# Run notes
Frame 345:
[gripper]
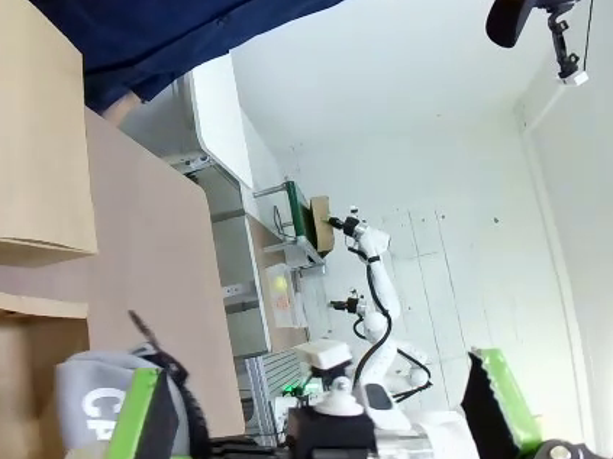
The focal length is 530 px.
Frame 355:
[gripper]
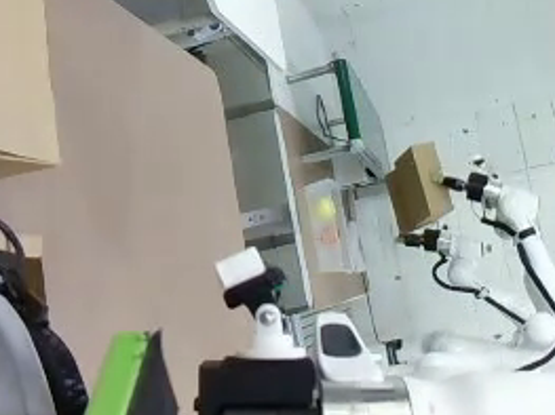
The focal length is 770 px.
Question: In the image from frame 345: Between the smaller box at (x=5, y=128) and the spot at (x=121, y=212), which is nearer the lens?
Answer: The smaller box at (x=5, y=128), it seems.

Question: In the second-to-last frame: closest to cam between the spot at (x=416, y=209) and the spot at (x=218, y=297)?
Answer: The spot at (x=218, y=297).

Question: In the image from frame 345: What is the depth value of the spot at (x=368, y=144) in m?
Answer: 3.80 m or so.

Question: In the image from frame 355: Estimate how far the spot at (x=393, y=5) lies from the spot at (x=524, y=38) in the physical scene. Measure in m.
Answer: Roughly 0.68 m in a straight line.

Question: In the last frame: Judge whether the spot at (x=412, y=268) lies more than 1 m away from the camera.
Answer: yes

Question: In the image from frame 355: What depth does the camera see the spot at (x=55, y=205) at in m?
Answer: I'd estimate 0.69 m.

